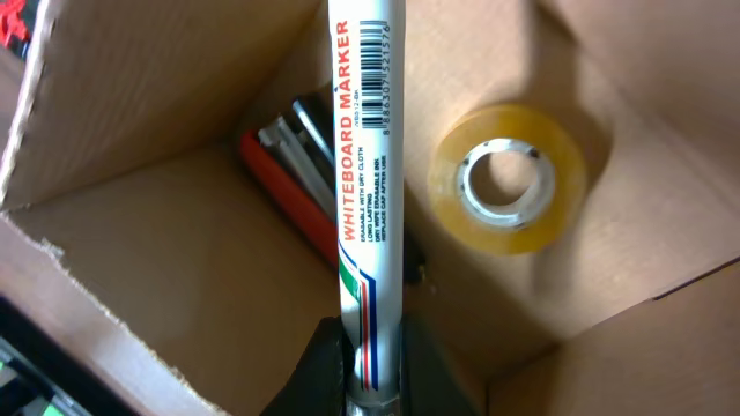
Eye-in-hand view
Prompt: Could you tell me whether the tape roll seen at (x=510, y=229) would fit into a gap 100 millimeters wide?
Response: yes

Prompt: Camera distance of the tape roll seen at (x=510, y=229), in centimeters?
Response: approx. 14.5 centimeters

